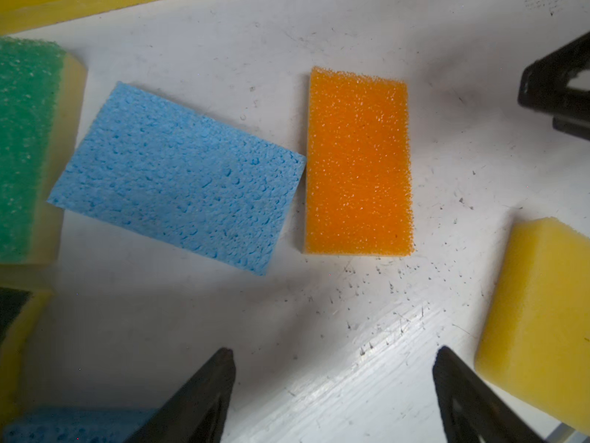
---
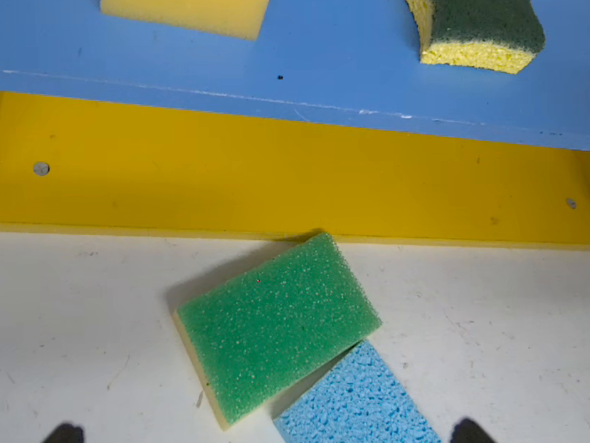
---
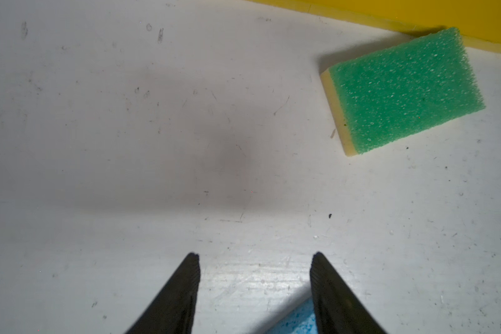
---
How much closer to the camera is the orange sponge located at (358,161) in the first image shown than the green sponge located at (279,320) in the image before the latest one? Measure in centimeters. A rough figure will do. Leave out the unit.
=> 13
